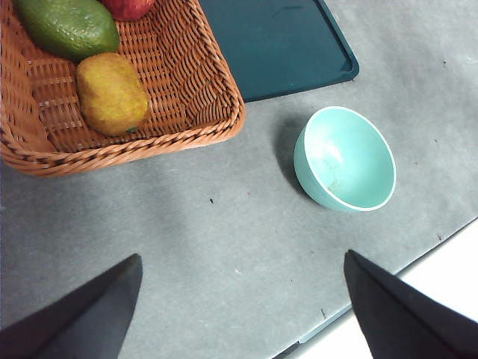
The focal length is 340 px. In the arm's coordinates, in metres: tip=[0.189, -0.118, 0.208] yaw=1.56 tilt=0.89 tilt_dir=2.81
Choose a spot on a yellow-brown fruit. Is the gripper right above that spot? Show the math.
Yellow-brown fruit: pixel (113, 93)
Going straight down, the gripper lands at: (161, 314)
Gap right in the image ~ -0.066 m
Gap up in the image ~ 0.156 m
Image right, in the arm's axes = (cos(yaw), sin(yaw)) = (cos(1.56), sin(1.56)) = (0.011, 1.000)
Image up, in the arm's axes = (-sin(yaw), cos(yaw)) = (-1.000, 0.011)
Move = gap right * image right + gap up * image up = -0.066 * (0.011, 1.000) + 0.156 * (-1.000, 0.011) = (-0.157, -0.064) m
New position = tip + move = (0.189, -0.118) + (-0.157, -0.064) = (0.032, -0.182) m
Length of the move = sqrt((-0.157)**2 + (-0.064)**2) = 0.170 m
Lined up (within 0.02 m)? 0.170 >= 0.02, so no
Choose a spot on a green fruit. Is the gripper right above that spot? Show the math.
Green fruit: pixel (69, 25)
Going straight down, the gripper lands at: (161, 314)
Gap right in the image ~ -0.108 m
Gap up in the image ~ 0.208 m
Image right, in the arm's axes = (cos(yaw), sin(yaw)) = (cos(1.56), sin(1.56)) = (0.011, 1.000)
Image up, in the arm's axes = (-sin(yaw), cos(yaw)) = (-1.000, 0.011)
Move = gap right * image right + gap up * image up = -0.108 * (0.011, 1.000) + 0.208 * (-1.000, 0.011) = (-0.209, -0.106) m
New position = tip + move = (0.189, -0.118) + (-0.209, -0.106) = (-0.020, -0.224) m
Length of the move = sqrt((-0.209)**2 + (-0.106)**2) = 0.234 m
Lined up (within 0.02 m)? 0.234 >= 0.02, so no
